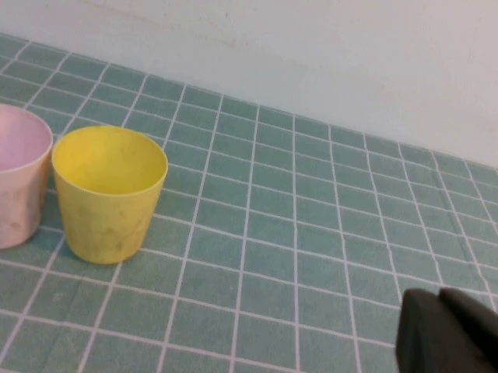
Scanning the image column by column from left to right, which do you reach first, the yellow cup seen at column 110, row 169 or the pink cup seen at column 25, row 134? The pink cup
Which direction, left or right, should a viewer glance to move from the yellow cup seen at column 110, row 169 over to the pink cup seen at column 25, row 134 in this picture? Left
